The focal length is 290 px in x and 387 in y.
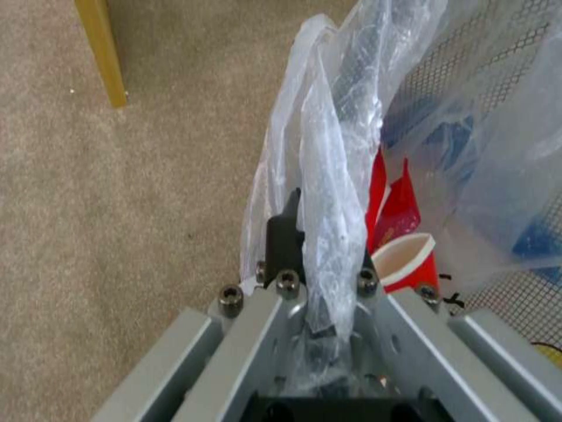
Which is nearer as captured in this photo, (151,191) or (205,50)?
(151,191)

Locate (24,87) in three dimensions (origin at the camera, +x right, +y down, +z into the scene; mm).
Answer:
(-410, -147, 447)

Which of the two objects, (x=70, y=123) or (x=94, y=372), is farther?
(x=70, y=123)

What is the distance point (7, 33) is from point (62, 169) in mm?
234

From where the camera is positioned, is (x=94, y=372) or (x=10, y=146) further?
(x=10, y=146)

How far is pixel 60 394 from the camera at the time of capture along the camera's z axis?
32.5cm

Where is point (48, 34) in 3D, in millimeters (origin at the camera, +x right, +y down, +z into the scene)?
(-408, -231, 490)

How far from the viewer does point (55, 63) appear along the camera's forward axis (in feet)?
1.550

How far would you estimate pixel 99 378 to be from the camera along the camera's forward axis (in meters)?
0.338

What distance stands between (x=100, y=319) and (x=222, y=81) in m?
0.354

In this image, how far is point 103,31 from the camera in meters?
0.379

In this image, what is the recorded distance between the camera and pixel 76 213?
397mm

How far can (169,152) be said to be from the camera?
1.500 feet

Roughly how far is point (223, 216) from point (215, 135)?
115mm

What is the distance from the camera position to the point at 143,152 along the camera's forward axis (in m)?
0.449

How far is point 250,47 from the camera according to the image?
569mm

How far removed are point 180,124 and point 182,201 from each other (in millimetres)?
110

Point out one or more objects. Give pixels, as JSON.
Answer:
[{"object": "liner", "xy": [333, 146]}]
